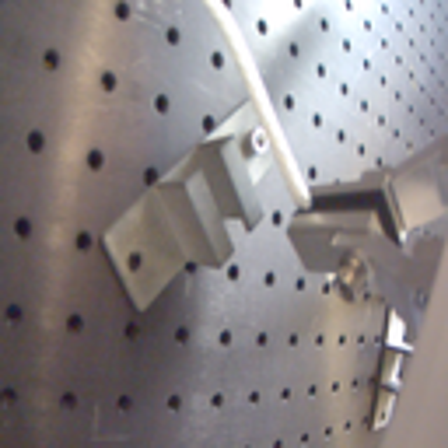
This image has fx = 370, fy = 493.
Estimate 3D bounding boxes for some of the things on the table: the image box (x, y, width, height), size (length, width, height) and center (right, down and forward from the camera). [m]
gray metal bracket: [102, 105, 171, 207]; [0.089, 0.031, 0.029]; [-0.006, -0.009, 0.155] m

